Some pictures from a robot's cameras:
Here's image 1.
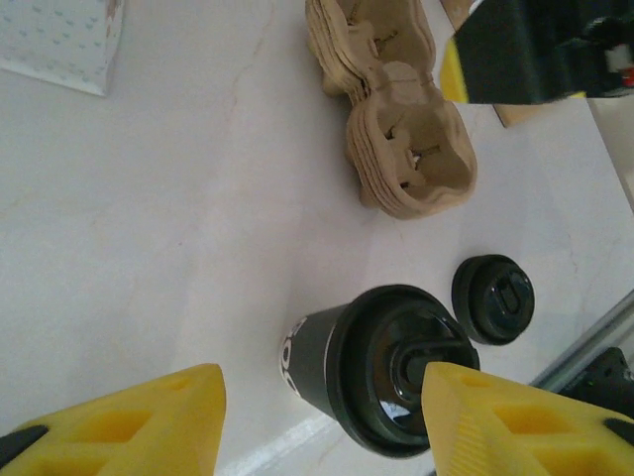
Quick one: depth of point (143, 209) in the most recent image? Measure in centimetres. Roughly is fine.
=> About 27 centimeters.
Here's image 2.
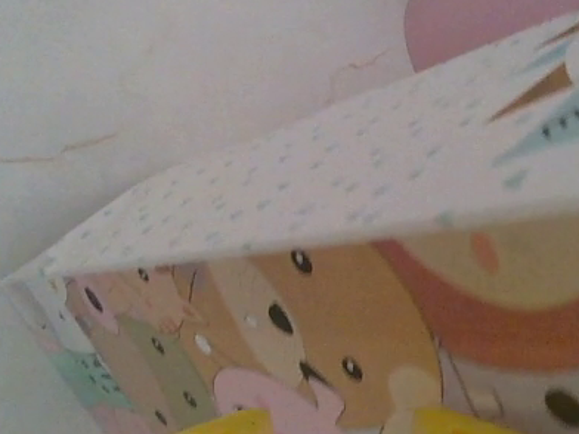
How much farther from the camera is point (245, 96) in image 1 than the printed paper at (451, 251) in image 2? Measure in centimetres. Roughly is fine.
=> 24 centimeters.
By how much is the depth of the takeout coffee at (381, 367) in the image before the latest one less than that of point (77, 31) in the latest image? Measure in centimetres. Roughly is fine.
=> 9 centimeters.
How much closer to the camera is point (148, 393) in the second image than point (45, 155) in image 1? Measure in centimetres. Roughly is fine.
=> 6 centimeters.
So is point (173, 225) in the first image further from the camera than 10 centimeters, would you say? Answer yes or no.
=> Yes.
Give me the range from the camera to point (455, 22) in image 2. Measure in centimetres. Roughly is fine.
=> About 42 centimeters.
